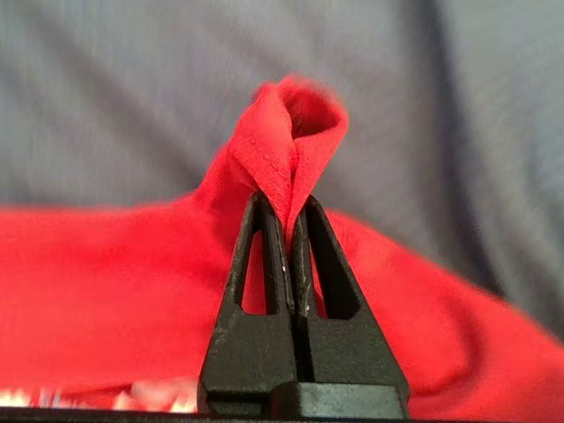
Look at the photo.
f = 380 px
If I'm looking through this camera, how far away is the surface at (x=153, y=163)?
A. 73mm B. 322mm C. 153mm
C. 153mm
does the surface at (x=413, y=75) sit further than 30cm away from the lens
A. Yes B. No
B. No
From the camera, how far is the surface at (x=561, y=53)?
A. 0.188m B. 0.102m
A. 0.188m
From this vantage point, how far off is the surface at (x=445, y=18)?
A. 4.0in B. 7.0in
B. 7.0in
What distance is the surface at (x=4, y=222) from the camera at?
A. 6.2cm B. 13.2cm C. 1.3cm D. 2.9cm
B. 13.2cm
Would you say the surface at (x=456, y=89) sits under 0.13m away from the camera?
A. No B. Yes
A. No
